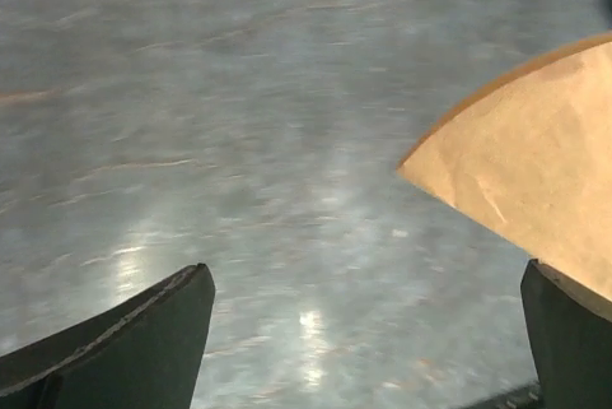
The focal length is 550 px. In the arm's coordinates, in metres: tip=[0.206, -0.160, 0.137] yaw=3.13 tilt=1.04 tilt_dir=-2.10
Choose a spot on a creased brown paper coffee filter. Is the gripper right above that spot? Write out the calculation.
Creased brown paper coffee filter: at (569, 158)
Going straight down, the gripper lands at: (184, 240)
Error right in the picture ≈ 0.058 m
Error up in the picture ≈ 0.033 m
Picture right, in the arm's axes = (cos(yaw), sin(yaw)) = (cos(3.13), sin(3.13)) = (-1.000, 0.012)
Picture up, in the arm's axes = (-sin(yaw), cos(yaw)) = (-0.012, -1.000)
Move = error right · picture right + error up · picture up = 0.058 · (-1.000, 0.012) + 0.033 · (-0.012, -1.000) = (-0.058, -0.032) m
Goal = tip + move = (0.206, -0.160) + (-0.058, -0.032) = (0.148, -0.192) m
Distance to move = √((-0.058)² + (-0.032)²) = 0.066 m
Lined up (within 0.02 m)? 0.066 ≥ 0.02, so no
